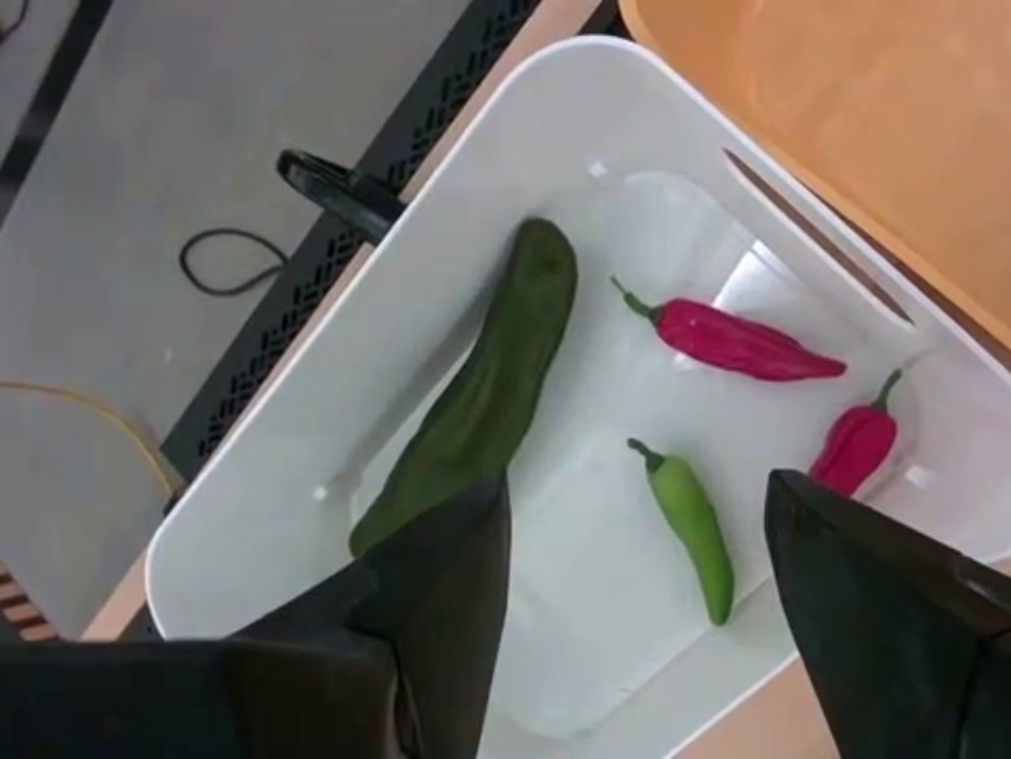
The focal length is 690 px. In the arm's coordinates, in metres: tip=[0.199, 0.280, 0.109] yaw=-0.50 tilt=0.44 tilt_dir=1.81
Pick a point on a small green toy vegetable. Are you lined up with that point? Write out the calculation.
Small green toy vegetable: at (679, 492)
Spot straight below the gripper: (716, 438)
Offset right in the picture ~ -0.011 m
Offset up in the picture ~ -0.016 m
Picture right, in the arm's axes = (cos(yaw), sin(yaw)) = (cos(-0.50), sin(-0.50)) = (0.878, -0.479)
Picture up, in the arm's axes = (-sin(yaw), cos(yaw)) = (0.479, 0.878)
Move = offset right * picture right + offset up * picture up = -0.011 * (0.878, -0.479) + (-0.016) * (0.479, 0.878) = (-0.017, -0.009) m
Target = tip + move = (0.199, 0.280) + (-0.017, -0.009) = (0.182, 0.271) m
Distance to move = sqrt((-0.017)**2 + (-0.009)**2) = 0.019 m
Lined up (within 0.02 m)? 0.019 < 0.02, so yes
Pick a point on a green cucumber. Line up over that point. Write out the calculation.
Green cucumber: at (458, 452)
Spot straight below the gripper: (716, 438)
Offset right in the picture ~ -0.073 m
Offset up in the picture ~ -0.004 m
Picture right, in the arm's axes = (cos(yaw), sin(yaw)) = (cos(-0.50), sin(-0.50)) = (0.878, -0.479)
Picture up, in the arm's axes = (-sin(yaw), cos(yaw)) = (0.479, 0.878)
Move = offset right * picture right + offset up * picture up = -0.073 * (0.878, -0.479) + (-0.004) * (0.479, 0.878) = (-0.066, 0.031) m
Target = tip + move = (0.199, 0.280) + (-0.066, 0.031) = (0.133, 0.311) m
Distance to move = sqrt((-0.066)**2 + 0.031**2) = 0.073 m
Lined up before moving (within 0.02 m)? 0.073 >= 0.02, so no
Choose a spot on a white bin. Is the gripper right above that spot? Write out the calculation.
White bin: at (595, 148)
Spot straight below the gripper: (716, 438)
Offset right in the picture ~ -0.028 m
Offset up in the picture ~ 0.081 m
Picture right, in the arm's axes = (cos(yaw), sin(yaw)) = (cos(-0.50), sin(-0.50)) = (0.878, -0.479)
Picture up, in the arm's axes = (-sin(yaw), cos(yaw)) = (0.479, 0.878)
Move = offset right * picture right + offset up * picture up = -0.028 * (0.878, -0.479) + 0.081 * (0.479, 0.878) = (0.014, 0.085) m
Target = tip + move = (0.199, 0.280) + (0.014, 0.085) = (0.213, 0.365) m
Distance to move = sqrt(0.014**2 + 0.085**2) = 0.086 m
Lined up (within 0.02 m)? 0.086 >= 0.02, so no
